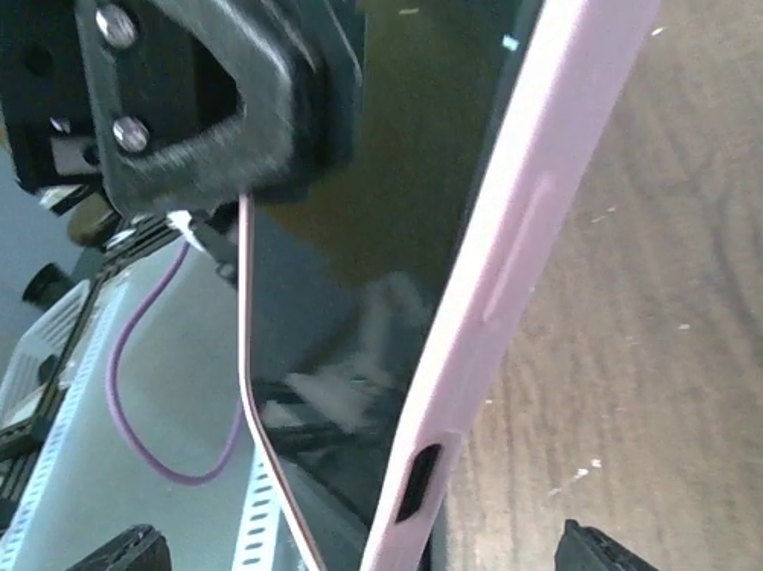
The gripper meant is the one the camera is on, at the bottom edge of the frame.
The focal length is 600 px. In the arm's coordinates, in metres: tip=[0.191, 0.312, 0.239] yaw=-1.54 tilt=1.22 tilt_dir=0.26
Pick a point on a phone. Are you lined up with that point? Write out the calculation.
Phone: pixel (386, 287)
Where the gripper would land, going straight down: (369, 566)
Gap right in the picture ~ 0.023 m
Gap up in the picture ~ 0.023 m
Picture right, in the arm's axes = (cos(yaw), sin(yaw)) = (cos(-1.54), sin(-1.54)) = (0.031, -1.000)
Picture up, in the arm's axes = (-sin(yaw), cos(yaw)) = (1.000, 0.031)
Move = gap right * picture right + gap up * picture up = 0.023 * (0.031, -1.000) + 0.023 * (1.000, 0.031) = (0.024, -0.022) m
New position = tip + move = (0.191, 0.312) + (0.024, -0.022) = (0.215, 0.290) m
Distance to move = sqrt(0.024**2 + (-0.022)**2) = 0.033 m
Lined up (within 0.02 m)? 0.033 >= 0.02, so no
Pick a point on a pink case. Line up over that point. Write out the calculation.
Pink case: pixel (593, 25)
Where the gripper would land, going straight down: (369, 566)
Gap right in the picture ~ 0.055 m
Gap up in the picture ~ 0.012 m
Picture right, in the arm's axes = (cos(yaw), sin(yaw)) = (cos(-1.54), sin(-1.54)) = (0.031, -1.000)
Picture up, in the arm's axes = (-sin(yaw), cos(yaw)) = (1.000, 0.031)
Move = gap right * picture right + gap up * picture up = 0.055 * (0.031, -1.000) + 0.012 * (1.000, 0.031) = (0.014, -0.055) m
New position = tip + move = (0.191, 0.312) + (0.014, -0.055) = (0.205, 0.257) m
Distance to move = sqrt(0.014**2 + (-0.055)**2) = 0.057 m
Already lined up (within 0.02 m)? 0.057 >= 0.02, so no
